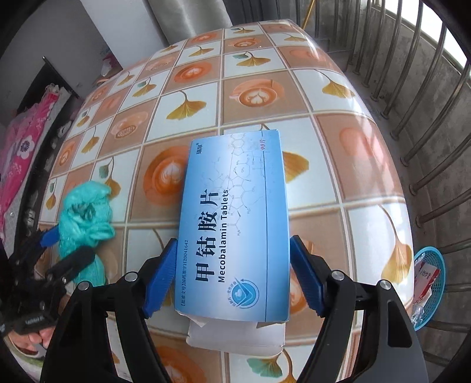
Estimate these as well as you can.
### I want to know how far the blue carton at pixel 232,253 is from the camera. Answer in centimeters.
10.3

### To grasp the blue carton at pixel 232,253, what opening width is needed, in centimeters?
7.0

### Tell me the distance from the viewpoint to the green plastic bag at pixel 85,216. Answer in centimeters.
13.2

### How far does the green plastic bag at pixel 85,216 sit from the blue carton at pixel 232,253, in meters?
0.145

